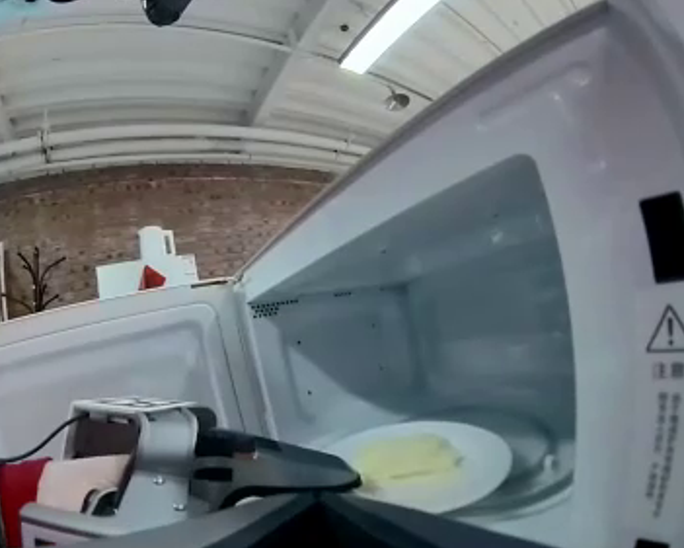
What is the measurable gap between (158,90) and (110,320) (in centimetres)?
215.1

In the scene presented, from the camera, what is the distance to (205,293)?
28.7cm

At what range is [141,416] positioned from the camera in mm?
121

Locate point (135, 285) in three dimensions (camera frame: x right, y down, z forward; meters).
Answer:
(-1.005, 0.015, 1.265)

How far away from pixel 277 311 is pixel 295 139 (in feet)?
7.054

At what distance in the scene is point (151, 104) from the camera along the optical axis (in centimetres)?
174.4

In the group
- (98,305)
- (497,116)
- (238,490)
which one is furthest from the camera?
(98,305)

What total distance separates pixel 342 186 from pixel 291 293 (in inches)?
6.66

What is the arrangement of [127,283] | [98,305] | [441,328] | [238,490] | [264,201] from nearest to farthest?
[238,490] < [98,305] < [441,328] < [127,283] < [264,201]

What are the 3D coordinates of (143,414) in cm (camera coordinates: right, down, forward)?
(-10.5, 6.9, 12.3)

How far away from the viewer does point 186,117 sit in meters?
1.995

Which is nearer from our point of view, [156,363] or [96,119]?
[156,363]

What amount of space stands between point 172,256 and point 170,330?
138.1 centimetres

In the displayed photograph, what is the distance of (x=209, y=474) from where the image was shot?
0.398 ft

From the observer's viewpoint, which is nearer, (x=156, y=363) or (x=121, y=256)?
(x=156, y=363)

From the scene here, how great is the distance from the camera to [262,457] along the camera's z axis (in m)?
0.139

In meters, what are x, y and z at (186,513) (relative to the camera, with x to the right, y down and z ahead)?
(-0.068, 0.101, 0.090)

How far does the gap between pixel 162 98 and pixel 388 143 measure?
7.628ft

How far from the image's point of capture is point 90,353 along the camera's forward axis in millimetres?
223

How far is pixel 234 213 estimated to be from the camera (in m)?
2.169

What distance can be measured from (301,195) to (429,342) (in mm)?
2264

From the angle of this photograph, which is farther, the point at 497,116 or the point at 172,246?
the point at 172,246

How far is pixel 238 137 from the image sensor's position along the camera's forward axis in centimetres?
194.8
